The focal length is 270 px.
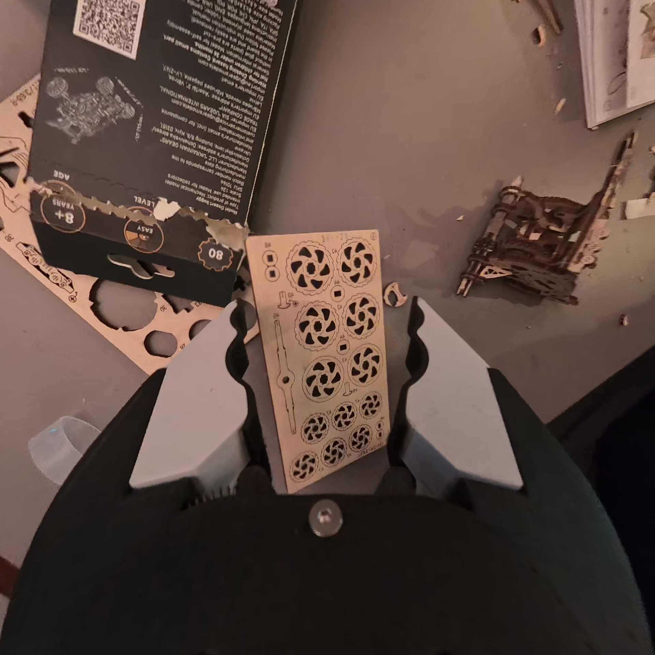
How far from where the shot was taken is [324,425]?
7.26 inches

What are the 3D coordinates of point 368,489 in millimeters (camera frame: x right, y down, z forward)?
(35, 138, 234)

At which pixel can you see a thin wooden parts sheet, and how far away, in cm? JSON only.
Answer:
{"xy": [319, 354], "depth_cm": 16.6}

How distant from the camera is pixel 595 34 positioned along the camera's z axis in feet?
0.617

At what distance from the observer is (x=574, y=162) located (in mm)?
211

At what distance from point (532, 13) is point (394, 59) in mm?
104

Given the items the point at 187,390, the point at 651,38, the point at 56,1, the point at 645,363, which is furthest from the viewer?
the point at 645,363

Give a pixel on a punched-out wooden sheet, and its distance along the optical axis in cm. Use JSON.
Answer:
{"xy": [117, 319], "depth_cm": 16.7}

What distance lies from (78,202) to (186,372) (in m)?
0.110

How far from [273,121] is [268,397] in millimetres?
174

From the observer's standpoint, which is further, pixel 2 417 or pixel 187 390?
pixel 2 417

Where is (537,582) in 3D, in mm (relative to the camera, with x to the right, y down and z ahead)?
(32, 39, 42)

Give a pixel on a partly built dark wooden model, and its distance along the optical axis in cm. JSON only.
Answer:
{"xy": [524, 251], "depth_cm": 18.4}

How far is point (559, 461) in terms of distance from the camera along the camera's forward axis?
0.062 m

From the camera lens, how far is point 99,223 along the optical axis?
0.132 m

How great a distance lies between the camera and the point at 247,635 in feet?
0.123

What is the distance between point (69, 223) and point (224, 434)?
0.137 meters

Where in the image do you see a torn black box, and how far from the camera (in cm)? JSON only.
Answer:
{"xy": [152, 142], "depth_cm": 13.0}

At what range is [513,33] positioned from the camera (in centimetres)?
18.2

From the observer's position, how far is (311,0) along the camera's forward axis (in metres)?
0.154

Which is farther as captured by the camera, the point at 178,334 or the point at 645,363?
the point at 645,363

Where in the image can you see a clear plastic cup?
(60,450)
